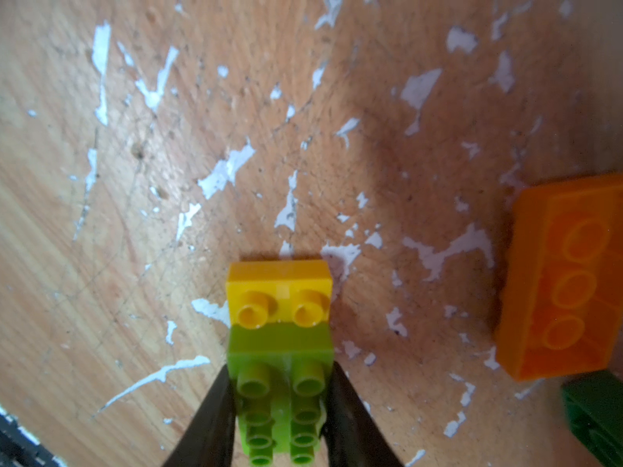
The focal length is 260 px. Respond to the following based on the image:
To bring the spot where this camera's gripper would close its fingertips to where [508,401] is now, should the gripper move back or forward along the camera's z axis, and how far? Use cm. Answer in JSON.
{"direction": "forward", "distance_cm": 3.4}

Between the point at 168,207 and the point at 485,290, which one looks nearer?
the point at 168,207

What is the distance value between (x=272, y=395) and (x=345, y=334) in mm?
35

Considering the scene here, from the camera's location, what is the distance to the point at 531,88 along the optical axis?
0.08 m

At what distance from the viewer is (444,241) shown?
0.315ft

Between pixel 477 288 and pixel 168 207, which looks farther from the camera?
pixel 477 288

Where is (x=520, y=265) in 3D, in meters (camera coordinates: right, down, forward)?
(0.065, 0.009, 0.091)

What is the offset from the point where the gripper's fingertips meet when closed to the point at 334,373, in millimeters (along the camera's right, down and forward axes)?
(18, -7, -9)

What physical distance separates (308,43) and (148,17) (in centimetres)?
4.1

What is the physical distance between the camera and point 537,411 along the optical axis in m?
0.13

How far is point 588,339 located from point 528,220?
5.3cm

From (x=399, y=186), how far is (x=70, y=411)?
0.15 meters

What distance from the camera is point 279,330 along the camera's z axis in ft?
0.27

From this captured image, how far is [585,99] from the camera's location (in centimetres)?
8.6

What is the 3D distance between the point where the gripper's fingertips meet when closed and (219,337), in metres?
0.03

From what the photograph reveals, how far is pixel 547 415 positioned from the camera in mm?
136

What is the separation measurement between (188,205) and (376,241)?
0.207ft

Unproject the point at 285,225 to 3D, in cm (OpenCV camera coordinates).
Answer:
(-0.9, -0.2, 8.6)

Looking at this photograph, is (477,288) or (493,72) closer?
(493,72)

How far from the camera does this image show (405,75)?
76mm

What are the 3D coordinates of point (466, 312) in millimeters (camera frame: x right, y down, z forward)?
(58, 28, 108)

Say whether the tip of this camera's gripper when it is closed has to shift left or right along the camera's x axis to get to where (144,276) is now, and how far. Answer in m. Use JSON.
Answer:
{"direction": "left", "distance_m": 0.047}

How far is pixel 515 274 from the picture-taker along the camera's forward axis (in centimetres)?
9.3

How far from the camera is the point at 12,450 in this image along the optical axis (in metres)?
0.11
